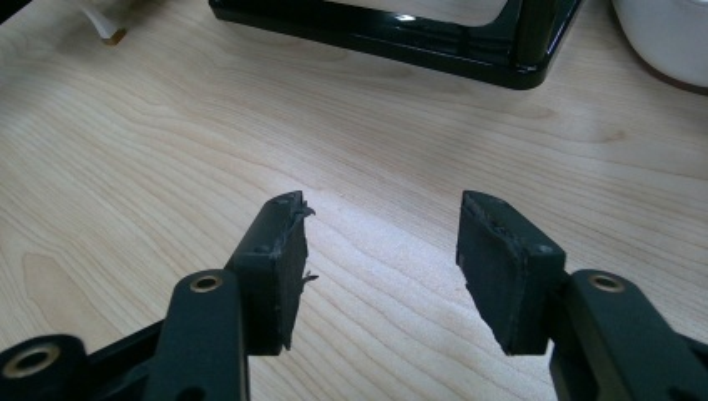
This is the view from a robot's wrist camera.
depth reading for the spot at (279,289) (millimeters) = 73
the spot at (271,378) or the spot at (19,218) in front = spot at (271,378)
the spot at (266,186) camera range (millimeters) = 209
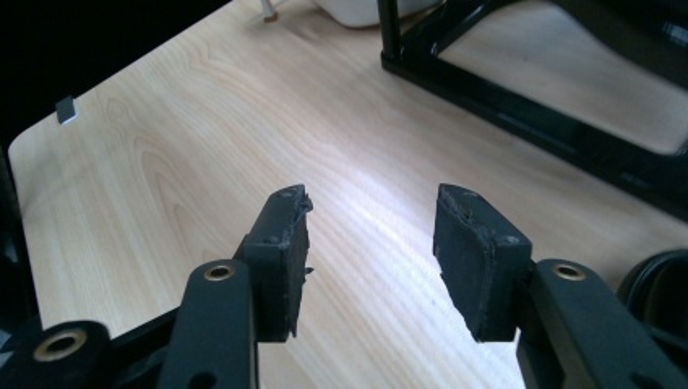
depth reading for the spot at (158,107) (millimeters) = 382
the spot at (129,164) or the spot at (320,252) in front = spot at (320,252)
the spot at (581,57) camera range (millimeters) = 286
